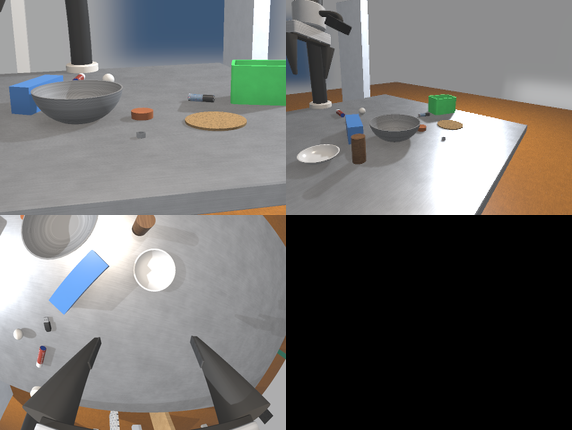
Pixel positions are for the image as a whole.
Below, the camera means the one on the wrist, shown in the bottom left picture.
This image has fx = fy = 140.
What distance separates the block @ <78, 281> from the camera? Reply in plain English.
In camera coordinates, the block @ <78, 281> has a depth of 8.7 in.

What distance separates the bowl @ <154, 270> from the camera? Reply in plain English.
In camera coordinates, the bowl @ <154, 270> has a depth of 11.2 in.

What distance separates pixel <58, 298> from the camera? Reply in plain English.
In camera coordinates, pixel <58, 298> has a depth of 8.8 in.

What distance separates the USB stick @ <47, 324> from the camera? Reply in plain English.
In camera coordinates, the USB stick @ <47, 324> has a depth of 10.8 in.

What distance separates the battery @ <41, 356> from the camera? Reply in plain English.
In camera coordinates, the battery @ <41, 356> has a depth of 11.4 in.

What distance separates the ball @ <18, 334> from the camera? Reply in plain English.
In camera coordinates, the ball @ <18, 334> has a depth of 9.8 in.

